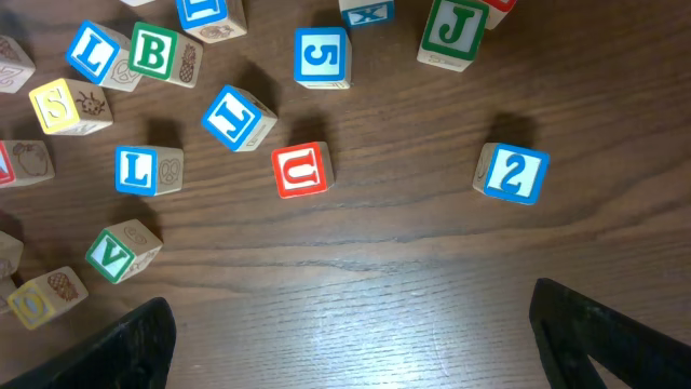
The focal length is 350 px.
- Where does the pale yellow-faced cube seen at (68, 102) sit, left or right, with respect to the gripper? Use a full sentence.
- To center on the pale yellow-faced cube seen at (68, 102), the arm must translate left.
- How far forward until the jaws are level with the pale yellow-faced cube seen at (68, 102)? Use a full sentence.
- The approach depth from the fingertips to the pale yellow-faced cube seen at (68, 102) is about 159 mm.
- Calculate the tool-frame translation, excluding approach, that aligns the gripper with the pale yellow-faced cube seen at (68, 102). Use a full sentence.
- To center the pale yellow-faced cube seen at (68, 102) on the tool axis, the gripper moves 180 mm left and 31 mm up.
